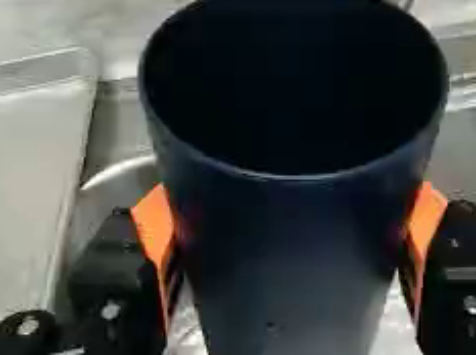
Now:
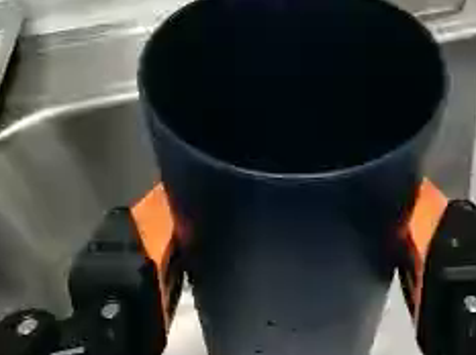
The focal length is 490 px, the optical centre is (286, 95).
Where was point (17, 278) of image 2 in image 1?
hidden
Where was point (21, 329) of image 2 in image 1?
on the gripper
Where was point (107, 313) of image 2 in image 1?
on the gripper
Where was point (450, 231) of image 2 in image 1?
on the gripper
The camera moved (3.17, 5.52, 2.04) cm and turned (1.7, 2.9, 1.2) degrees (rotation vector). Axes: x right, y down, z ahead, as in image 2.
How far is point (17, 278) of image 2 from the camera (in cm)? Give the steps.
Match in image 1: hidden, so can't triangulate
Depth ≈ 33.5 cm
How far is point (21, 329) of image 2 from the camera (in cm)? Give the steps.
Match in image 1: it moves with the camera, so can't triangulate
Depth ≈ 11.7 cm
